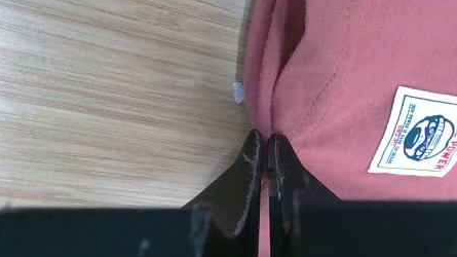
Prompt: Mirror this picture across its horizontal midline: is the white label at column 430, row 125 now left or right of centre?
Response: right

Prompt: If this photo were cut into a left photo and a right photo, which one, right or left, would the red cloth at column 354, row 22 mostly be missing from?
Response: left

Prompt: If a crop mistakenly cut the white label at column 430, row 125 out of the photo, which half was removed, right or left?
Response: right

